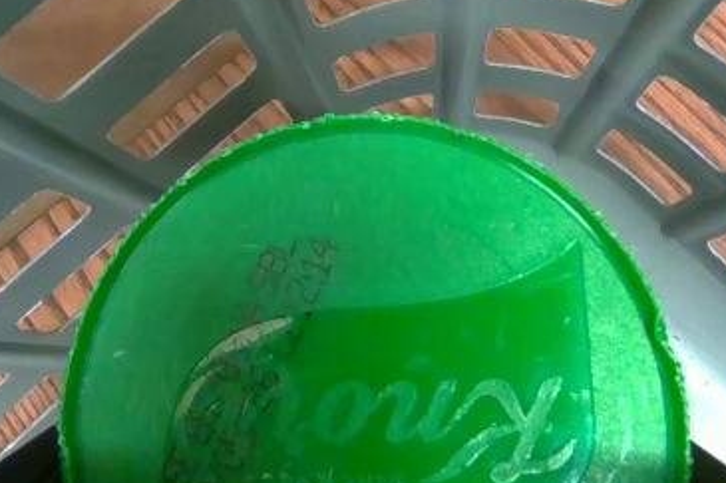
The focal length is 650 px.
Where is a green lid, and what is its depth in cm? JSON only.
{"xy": [368, 338], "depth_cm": 6.5}
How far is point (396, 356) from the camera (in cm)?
6.5
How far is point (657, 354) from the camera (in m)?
0.065
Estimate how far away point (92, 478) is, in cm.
6.3
